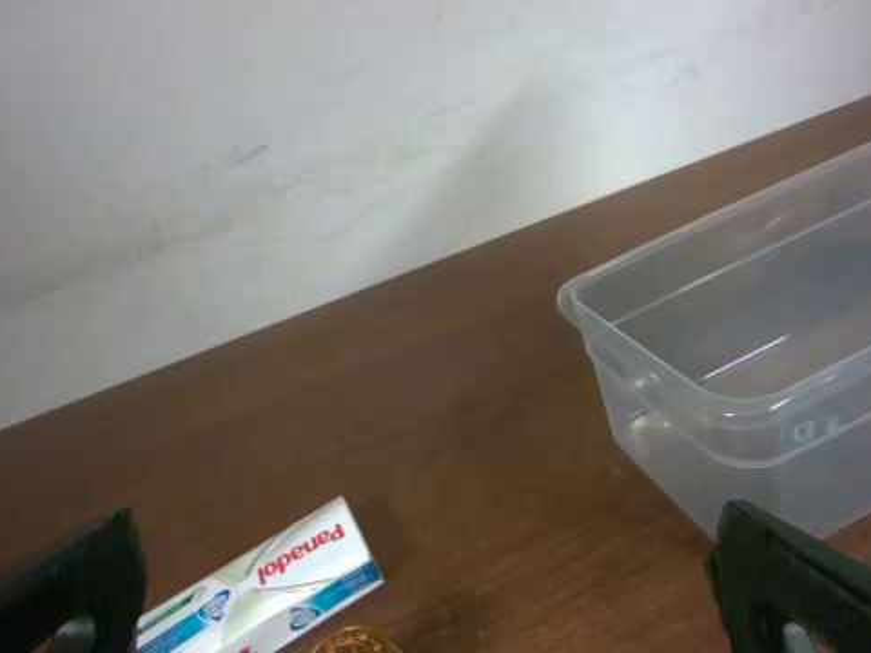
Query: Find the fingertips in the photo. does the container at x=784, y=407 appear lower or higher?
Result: Higher
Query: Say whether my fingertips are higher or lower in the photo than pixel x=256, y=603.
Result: Higher
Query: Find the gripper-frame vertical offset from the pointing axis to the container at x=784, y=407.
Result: Down: 1.5 inches
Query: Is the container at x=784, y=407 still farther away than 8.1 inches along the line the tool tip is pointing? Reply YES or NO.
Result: NO
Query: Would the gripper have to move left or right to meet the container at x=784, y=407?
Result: Right
